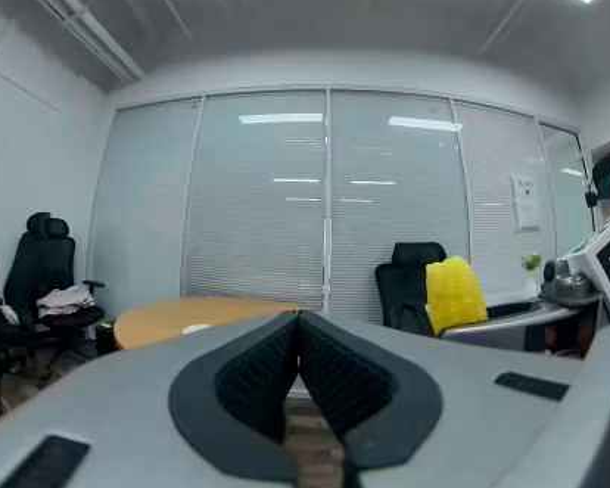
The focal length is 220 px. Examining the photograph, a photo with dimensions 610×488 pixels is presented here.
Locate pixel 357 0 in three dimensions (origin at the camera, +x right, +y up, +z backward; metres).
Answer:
(0.594, 2.502, -1.463)

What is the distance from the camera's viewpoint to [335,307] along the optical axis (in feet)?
5.061

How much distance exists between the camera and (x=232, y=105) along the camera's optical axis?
1585 millimetres

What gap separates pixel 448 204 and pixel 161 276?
230.8 cm

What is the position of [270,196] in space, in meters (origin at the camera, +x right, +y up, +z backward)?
(-0.252, 0.339, -1.568)

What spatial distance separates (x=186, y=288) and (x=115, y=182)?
1.252m

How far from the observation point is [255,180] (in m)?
1.574

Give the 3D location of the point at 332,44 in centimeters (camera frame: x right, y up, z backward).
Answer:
(27.2, 180.1, -153.4)

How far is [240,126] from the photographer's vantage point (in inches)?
62.20

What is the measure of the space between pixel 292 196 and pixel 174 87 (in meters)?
1.631

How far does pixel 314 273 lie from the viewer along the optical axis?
61.18 inches

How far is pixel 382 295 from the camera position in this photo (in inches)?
56.36

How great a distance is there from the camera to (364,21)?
4.954 feet

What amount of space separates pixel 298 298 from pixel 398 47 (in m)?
2.376

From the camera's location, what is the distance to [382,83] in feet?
4.987

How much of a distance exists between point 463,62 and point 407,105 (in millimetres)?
949

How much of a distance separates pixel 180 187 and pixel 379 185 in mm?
1555

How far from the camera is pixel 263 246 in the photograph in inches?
61.83
